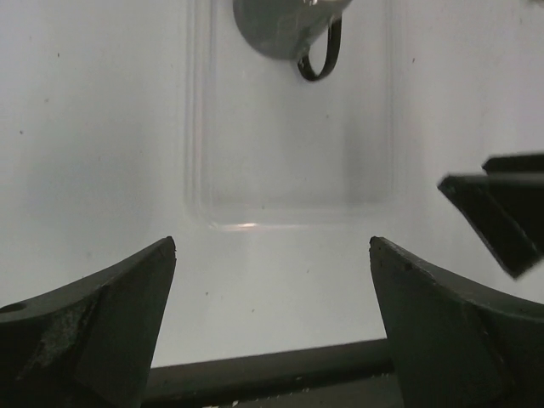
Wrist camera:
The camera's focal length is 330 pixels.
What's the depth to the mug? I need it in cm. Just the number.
28.7

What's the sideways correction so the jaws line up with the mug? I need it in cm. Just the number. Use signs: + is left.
-0.9

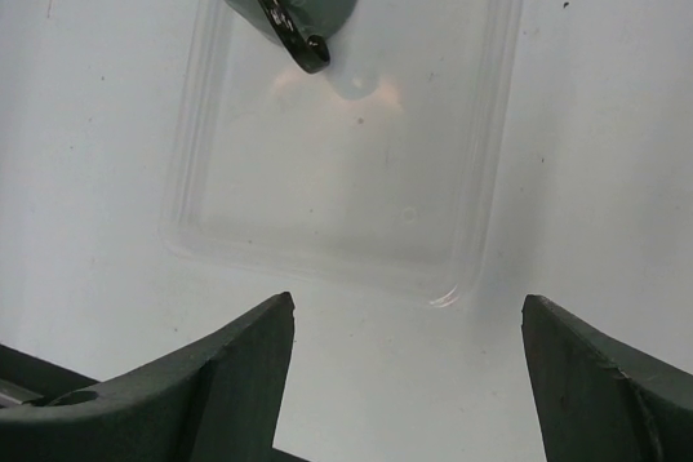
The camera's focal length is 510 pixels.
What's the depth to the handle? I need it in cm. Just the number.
33.1

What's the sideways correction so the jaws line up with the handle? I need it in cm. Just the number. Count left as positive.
+6.4

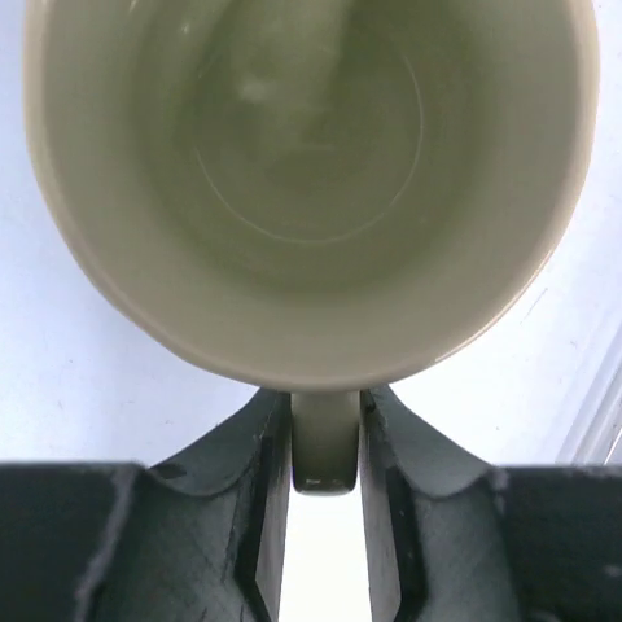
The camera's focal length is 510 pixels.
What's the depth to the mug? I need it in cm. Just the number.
12.3

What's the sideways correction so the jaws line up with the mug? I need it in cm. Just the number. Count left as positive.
+0.1

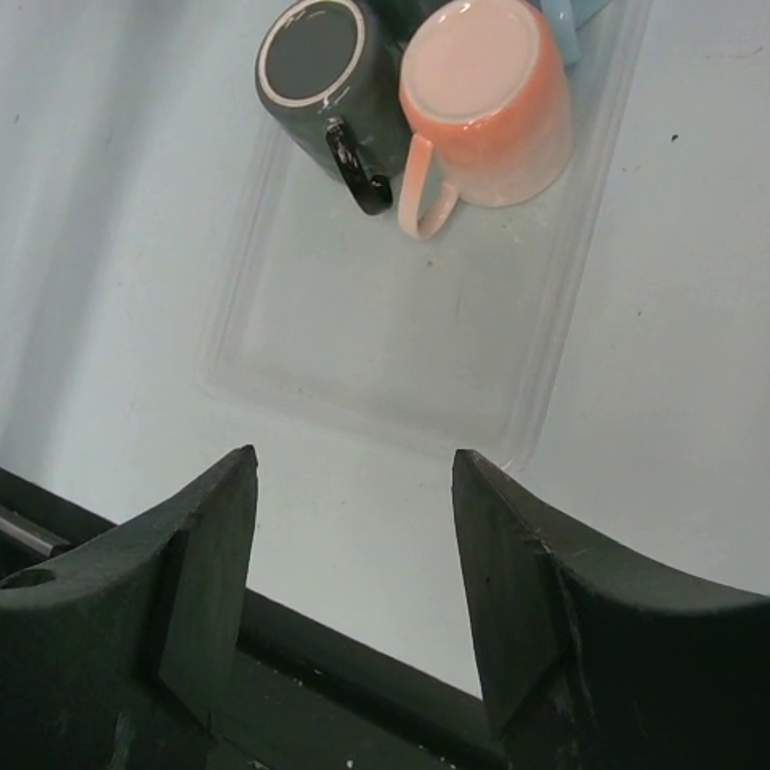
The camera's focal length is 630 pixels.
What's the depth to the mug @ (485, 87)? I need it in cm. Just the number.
31.2

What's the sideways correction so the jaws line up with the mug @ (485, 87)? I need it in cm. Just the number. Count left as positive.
-6.5

